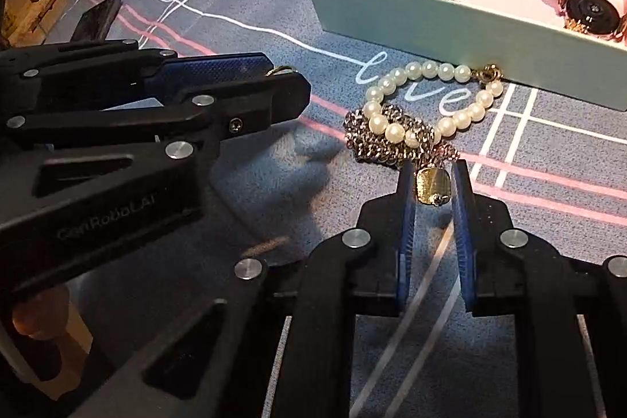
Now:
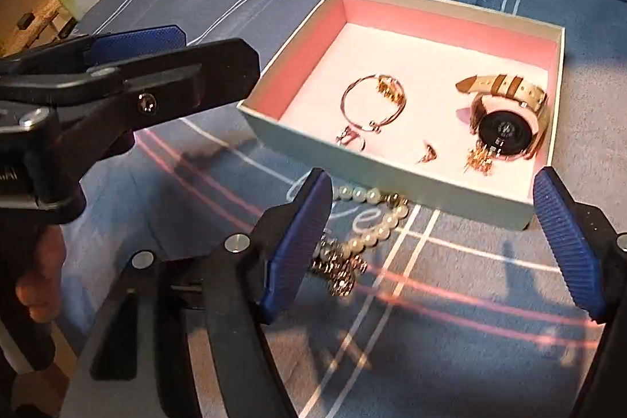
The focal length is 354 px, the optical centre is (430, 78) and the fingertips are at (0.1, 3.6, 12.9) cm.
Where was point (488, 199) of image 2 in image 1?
[610, 54]
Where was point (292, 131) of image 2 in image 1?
out of view
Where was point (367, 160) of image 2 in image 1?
[458, 7]
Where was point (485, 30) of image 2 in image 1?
out of view
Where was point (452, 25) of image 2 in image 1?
out of view
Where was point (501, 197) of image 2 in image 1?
[625, 51]
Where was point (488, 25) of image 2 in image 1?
out of view
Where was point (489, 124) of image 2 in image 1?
[577, 3]
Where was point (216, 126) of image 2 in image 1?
[266, 15]
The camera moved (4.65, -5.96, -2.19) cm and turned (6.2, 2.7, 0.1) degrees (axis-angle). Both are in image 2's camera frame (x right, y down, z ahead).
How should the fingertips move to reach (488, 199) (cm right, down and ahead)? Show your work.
Match in image 1: (610, 54)
Lens distortion: too large to triangulate
Depth ≈ 18.3 cm
Right of the camera ≈ 3.1 cm
Down from the camera ≈ 6.6 cm
From the fingertips = (right, down, depth) − fingertips = (3.1, 6.6, 18.3) − (0.1, 3.6, 12.9) = (3.0, 3.0, 5.4) cm
Would closing now pinch that exact spot? no
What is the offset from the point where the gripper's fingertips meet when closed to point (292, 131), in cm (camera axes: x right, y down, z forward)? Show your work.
Match in image 1: out of view, so can't triangulate
Depth ≈ 20.2 cm
Right of the camera ≈ -8.4 cm
Down from the camera ≈ 3.2 cm
From the fingertips = (right, down, depth) − fingertips = (-8.4, 3.2, 20.2) − (0.1, 3.6, 12.9) = (-8.5, -0.4, 7.3) cm
Would closing now pinch that exact spot? no
